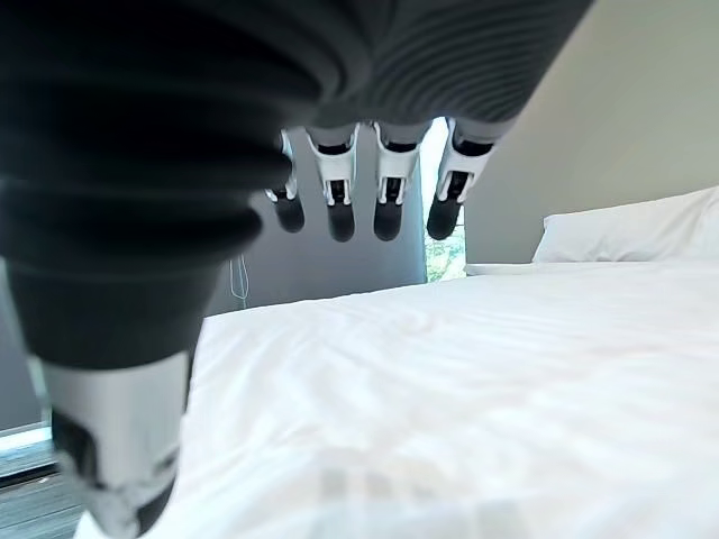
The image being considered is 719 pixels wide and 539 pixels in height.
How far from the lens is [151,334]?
0.222 feet

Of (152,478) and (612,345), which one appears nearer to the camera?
(152,478)

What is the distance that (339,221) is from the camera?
19.8cm

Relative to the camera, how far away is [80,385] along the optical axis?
0.205 feet

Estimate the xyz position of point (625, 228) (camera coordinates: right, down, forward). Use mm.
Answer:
(729, -150, 918)

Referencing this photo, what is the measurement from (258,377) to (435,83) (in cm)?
33.7

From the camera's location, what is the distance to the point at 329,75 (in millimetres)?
65

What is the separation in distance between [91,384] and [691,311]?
560 millimetres

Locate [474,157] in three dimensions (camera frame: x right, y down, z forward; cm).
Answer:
(5.2, -5.1, 14.1)

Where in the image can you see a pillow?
[630, 237]

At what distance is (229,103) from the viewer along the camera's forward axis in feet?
0.173

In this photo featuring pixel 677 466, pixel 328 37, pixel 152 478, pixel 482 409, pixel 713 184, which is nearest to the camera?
pixel 328 37

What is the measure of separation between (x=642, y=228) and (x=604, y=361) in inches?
32.32

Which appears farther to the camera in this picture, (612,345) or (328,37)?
(612,345)

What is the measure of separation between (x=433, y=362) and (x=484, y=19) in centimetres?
31.9

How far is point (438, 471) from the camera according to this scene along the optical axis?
191mm

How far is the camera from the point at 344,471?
0.201 meters

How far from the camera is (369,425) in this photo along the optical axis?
0.248 meters
